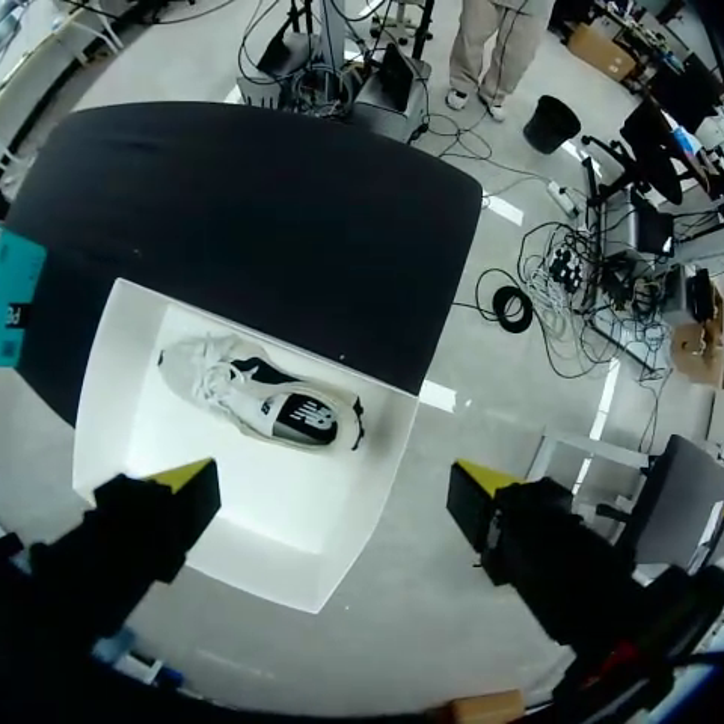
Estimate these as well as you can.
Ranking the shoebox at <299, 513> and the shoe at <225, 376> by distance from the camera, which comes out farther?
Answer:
shoebox
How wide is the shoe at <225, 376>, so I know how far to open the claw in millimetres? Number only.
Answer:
92
